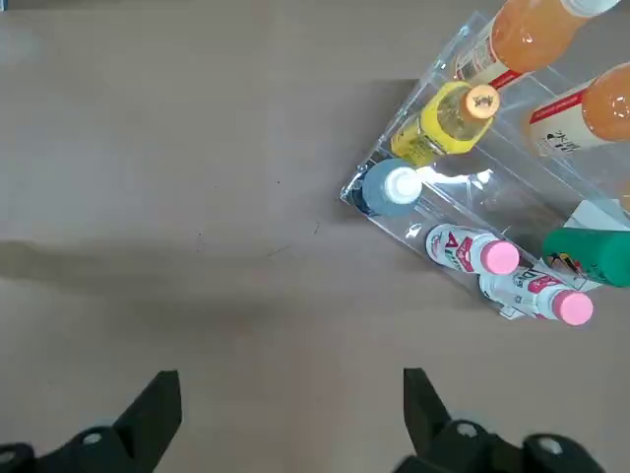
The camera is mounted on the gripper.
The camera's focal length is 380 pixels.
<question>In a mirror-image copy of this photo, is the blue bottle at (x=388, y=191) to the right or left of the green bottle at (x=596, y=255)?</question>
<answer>right</answer>
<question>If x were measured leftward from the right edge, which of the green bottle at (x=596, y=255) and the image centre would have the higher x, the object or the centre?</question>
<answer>the centre</answer>
